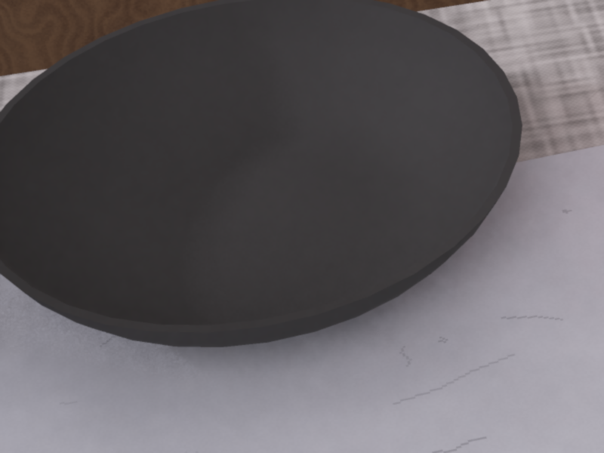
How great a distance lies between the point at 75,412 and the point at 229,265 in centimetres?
7.1

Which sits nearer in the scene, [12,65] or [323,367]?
[323,367]

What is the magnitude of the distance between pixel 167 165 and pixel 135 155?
1.1 centimetres

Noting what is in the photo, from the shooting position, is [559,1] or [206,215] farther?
[559,1]

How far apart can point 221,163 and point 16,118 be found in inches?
2.74

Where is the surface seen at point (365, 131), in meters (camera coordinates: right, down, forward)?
(0.021, -0.032, 0.592)

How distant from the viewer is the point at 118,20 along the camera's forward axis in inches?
38.82

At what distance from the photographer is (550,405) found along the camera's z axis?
49.2 centimetres

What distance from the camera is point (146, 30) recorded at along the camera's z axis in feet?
1.996

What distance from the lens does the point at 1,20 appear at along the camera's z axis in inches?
38.58

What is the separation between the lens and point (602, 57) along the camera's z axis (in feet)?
2.036

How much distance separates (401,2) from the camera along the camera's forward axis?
0.993 m

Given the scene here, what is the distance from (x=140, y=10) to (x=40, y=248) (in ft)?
1.478

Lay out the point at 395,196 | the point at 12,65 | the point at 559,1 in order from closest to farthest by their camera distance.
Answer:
the point at 395,196 < the point at 559,1 < the point at 12,65

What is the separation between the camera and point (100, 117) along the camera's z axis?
598mm

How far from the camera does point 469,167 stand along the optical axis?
1.809 feet

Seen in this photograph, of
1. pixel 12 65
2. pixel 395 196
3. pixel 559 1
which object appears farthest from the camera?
pixel 12 65

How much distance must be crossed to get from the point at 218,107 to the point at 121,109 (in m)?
0.033

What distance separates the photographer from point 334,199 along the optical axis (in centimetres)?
57.0

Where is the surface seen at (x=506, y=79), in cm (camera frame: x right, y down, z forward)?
(6.4, -4.6, 55.4)

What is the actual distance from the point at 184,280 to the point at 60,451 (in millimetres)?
73

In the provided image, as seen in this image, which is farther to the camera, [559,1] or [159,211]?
[559,1]

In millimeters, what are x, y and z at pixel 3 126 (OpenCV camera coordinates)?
(-97, -32, 573)
